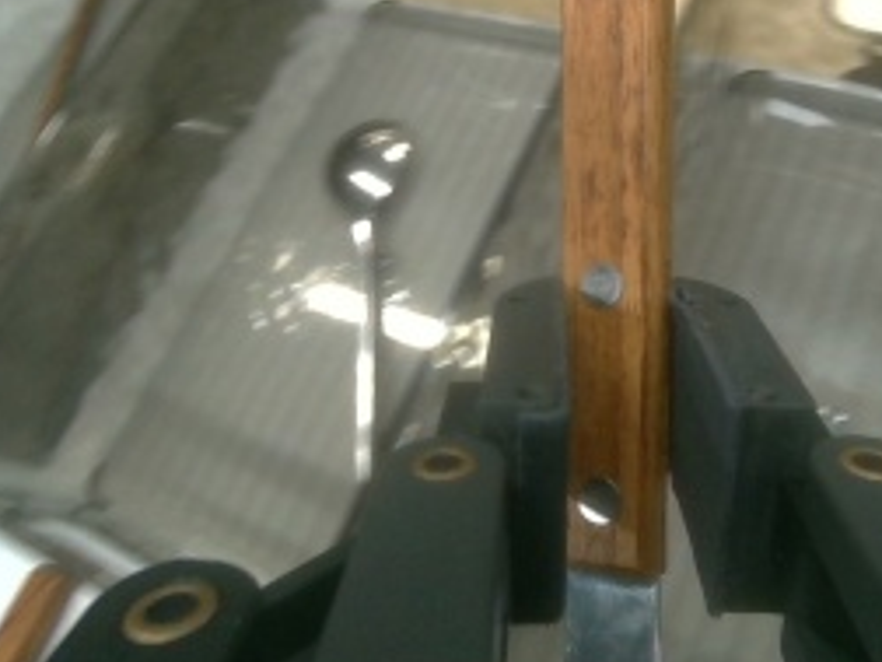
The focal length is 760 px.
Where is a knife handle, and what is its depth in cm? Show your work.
Location: (614, 201)
Opposite edges: (565, 224), (670, 224)
Apparent size = 670 − 565 = 105 px
Actual size ≈ 1.2 cm
Depth = focal length × actual size ÷ apparent size = 760 × 1.2 ÷ 105 = 8.7 cm
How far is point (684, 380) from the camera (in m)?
0.084
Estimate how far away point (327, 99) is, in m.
0.351
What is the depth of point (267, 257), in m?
0.321
